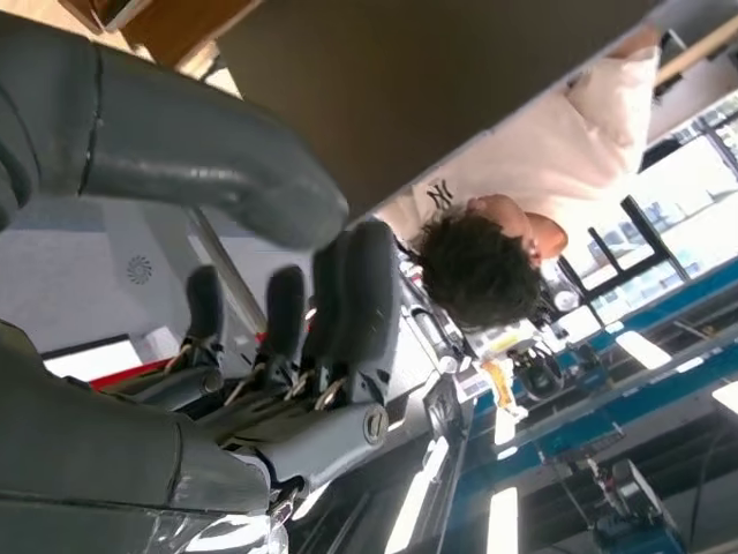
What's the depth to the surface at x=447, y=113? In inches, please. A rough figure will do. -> 12
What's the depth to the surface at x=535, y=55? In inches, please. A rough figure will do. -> 11
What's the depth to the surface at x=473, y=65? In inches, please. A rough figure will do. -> 12
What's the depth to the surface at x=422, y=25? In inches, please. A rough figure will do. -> 12
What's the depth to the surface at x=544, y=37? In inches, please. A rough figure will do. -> 11
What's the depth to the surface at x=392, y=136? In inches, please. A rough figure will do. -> 12
